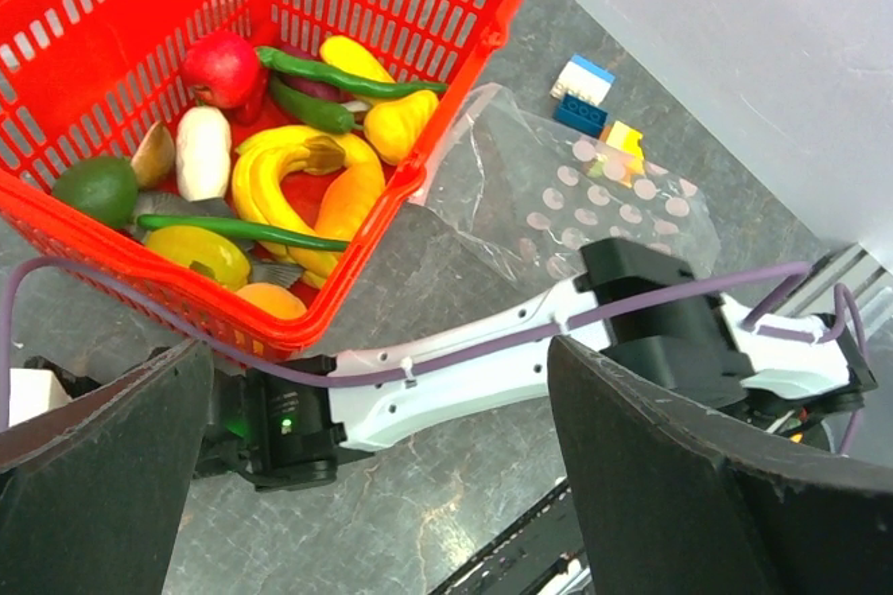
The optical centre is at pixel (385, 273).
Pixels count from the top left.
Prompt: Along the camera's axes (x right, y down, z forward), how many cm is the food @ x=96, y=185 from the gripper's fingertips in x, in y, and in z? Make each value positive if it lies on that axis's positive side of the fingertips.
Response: (-24.5, -9.5, 34.6)

